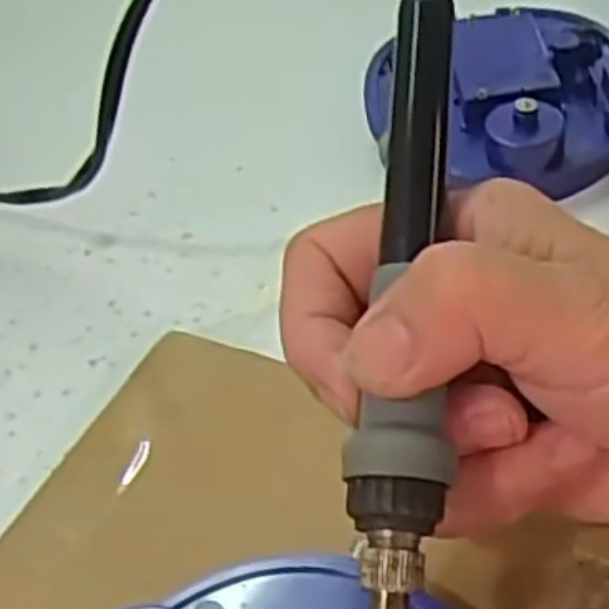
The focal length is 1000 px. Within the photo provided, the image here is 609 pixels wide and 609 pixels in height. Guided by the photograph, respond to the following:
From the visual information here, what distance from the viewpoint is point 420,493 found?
0.627ft

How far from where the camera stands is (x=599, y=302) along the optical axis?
0.191m

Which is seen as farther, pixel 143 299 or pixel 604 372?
pixel 143 299

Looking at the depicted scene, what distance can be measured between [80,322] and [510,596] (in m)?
0.181

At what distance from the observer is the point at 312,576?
0.246m

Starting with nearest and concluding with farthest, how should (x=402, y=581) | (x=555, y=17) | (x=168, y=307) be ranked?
1. (x=402, y=581)
2. (x=168, y=307)
3. (x=555, y=17)

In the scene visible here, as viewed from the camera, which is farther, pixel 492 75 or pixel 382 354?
pixel 492 75

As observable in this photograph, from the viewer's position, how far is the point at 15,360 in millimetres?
345

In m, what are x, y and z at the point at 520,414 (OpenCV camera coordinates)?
(0.046, 0.023, 0.211)

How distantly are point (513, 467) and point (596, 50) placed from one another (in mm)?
239

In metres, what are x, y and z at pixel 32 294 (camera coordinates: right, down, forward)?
(-0.097, -0.003, 0.368)

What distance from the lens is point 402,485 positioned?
0.191 meters

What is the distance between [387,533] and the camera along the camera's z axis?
19.3 centimetres

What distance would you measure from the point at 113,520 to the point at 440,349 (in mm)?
135

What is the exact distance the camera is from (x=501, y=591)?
25.1 centimetres

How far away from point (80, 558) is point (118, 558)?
1.1 cm

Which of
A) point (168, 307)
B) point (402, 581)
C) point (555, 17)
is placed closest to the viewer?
point (402, 581)

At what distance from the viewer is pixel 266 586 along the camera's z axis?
0.246 m

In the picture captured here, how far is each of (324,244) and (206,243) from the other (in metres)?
0.155

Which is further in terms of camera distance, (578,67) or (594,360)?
(578,67)

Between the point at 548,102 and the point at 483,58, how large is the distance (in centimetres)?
3.3

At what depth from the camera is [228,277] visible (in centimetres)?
36.0

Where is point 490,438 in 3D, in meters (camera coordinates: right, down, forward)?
(0.040, 0.029, 0.212)
